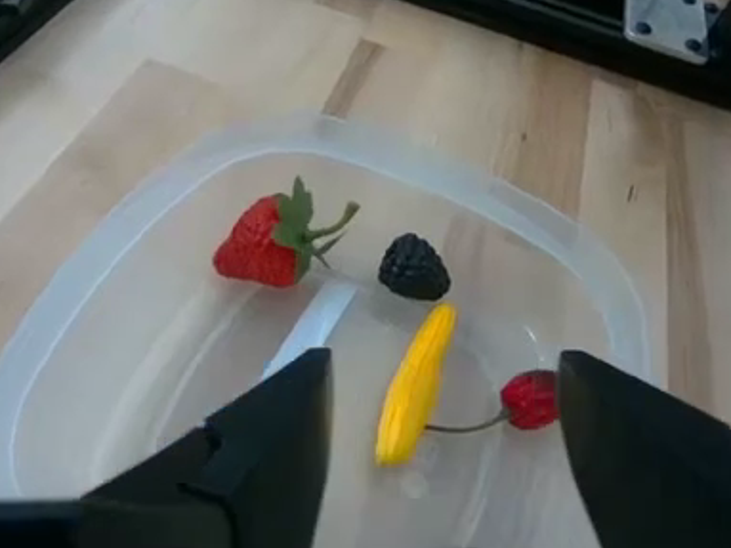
What is the direct line distance between the red cherry near (531, 401) and the dark berry near (415, 266)? I need it in cm. Just the number.
6.2
Could you tell me how far apart the yellow-orange stick near (415, 382) and the red strawberry near (268, 237) really are? I need it in cm. Just the number.
6.8
Is it the red strawberry near (268, 237) or the point at (216, 25) that's closer to the camera?
red strawberry near (268, 237)
Tell me how far it is between the point at (333, 321) and the point at (313, 466). I need it in cm. Just the number.
13.7
does the red cherry near (531, 401) sit further than 10 cm away from the lens
Yes.
